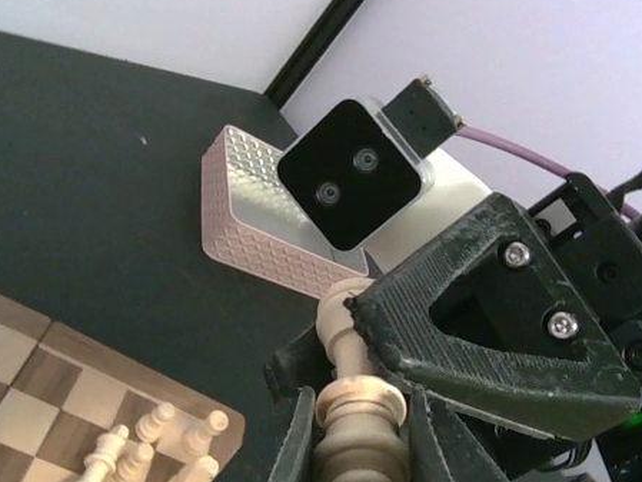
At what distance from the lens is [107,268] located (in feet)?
1.481

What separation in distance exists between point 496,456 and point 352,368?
7.6 centimetres

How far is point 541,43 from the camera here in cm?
70.9

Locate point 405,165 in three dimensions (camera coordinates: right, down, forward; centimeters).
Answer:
(2.8, -2.5, 18.3)

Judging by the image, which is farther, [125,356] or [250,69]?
[250,69]

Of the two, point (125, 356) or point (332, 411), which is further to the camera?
point (125, 356)

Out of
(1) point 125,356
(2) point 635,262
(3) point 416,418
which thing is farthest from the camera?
(1) point 125,356

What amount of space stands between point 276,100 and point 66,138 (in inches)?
18.40

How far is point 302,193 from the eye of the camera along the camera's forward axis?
0.199 m

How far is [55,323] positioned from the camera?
35.9cm

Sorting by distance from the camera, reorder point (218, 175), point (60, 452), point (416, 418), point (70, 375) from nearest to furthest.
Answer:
point (416, 418) < point (60, 452) < point (70, 375) < point (218, 175)

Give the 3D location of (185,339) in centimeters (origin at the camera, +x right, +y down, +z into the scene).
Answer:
(-10.6, 7.8, 45.1)

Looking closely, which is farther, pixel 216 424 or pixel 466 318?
pixel 216 424

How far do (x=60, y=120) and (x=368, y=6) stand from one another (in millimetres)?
518

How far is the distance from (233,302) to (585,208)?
393 mm

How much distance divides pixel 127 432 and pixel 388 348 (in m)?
0.277

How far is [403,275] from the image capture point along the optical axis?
11.3 centimetres

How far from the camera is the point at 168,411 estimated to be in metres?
0.336

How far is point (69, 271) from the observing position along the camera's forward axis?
0.428 m

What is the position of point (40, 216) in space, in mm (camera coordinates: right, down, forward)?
(-216, -19, 447)

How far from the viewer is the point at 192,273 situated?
508mm

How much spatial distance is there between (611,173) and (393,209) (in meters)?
0.587

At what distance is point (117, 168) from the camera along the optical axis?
0.546 metres
